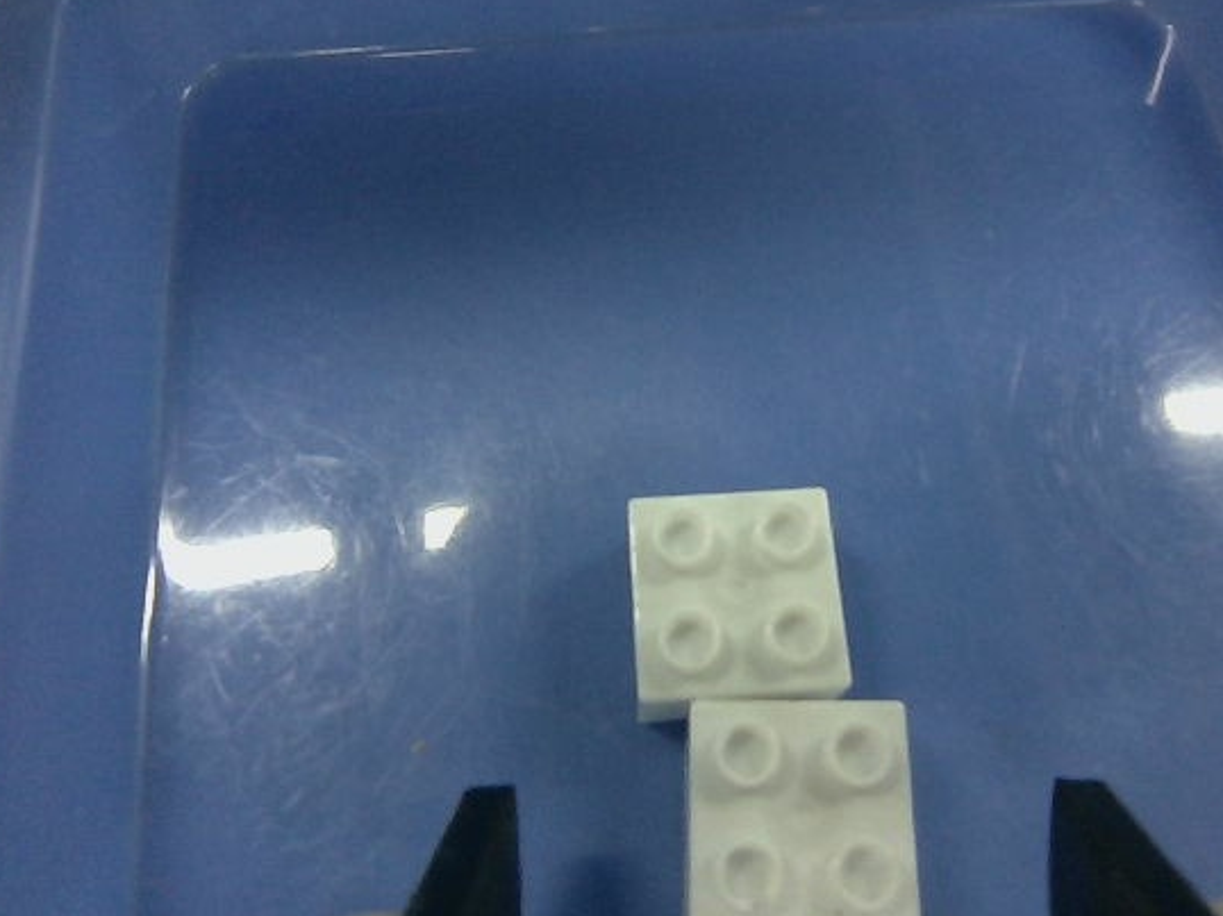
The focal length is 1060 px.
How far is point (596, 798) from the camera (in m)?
0.169
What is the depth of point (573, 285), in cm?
20.7
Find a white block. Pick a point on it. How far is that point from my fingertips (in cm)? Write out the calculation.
Where the fingertips would meet: pixel (780, 823), depth ~ 16.0 cm
White block: pixel (801, 819), depth ~ 15.1 cm
Forward = object depth - fingertip depth = 15.1 - 16.0 = -0.9 cm
Right of the fingertips ~ 0.2 cm
Down from the fingertips ~ -0.4 cm
Distance = sqrt(forward**2 + right**2 + down**2) = sqrt((-0.9)**2 + 0.2**2 + (-0.4)**2) = 1.0 cm
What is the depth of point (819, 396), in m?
0.200
